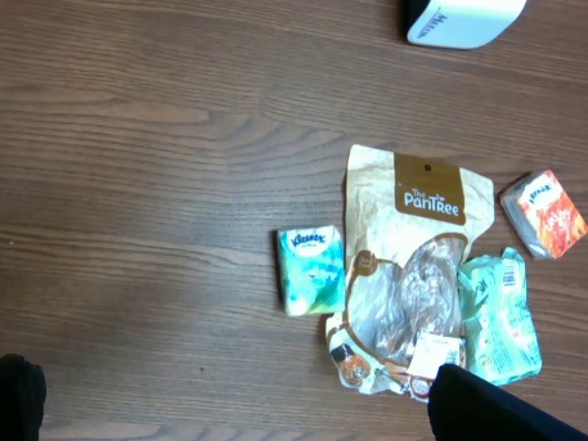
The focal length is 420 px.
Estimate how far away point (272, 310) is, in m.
0.386
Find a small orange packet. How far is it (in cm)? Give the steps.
Location: (546, 219)
Edges: (521, 181), (567, 251)
Span in the image = √((567 - 521)² + (251 - 181)²) = 84 px
Physical span ≈ 8.2 cm
Depth = focal length × physical span / span in the image = 420 × 8.2 / 84 = 41.0 cm
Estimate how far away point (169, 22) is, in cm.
37.9
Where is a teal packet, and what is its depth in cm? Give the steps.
Location: (503, 346)
Edges: (486, 256), (507, 382)
Span in the image = √((507 - 486)² + (382 - 256)²) = 128 px
Physical span ≈ 11.9 cm
Depth = focal length × physical span / span in the image = 420 × 11.9 / 128 = 39.0 cm
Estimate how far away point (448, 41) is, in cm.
40.5
